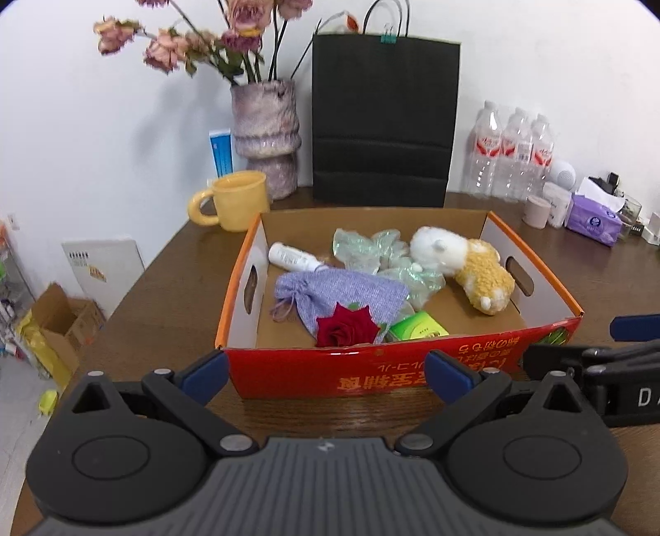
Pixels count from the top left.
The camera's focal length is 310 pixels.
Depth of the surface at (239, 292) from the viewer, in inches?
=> 11.0in or so.
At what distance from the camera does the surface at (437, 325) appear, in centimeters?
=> 29.1cm from the camera.
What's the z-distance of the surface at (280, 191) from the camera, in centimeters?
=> About 60.4cm from the camera.
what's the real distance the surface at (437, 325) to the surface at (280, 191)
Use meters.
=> Looks like 0.435m.
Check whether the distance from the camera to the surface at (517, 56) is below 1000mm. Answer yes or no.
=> yes
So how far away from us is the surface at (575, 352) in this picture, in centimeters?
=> The camera is 10.1cm from the surface at (575, 352).
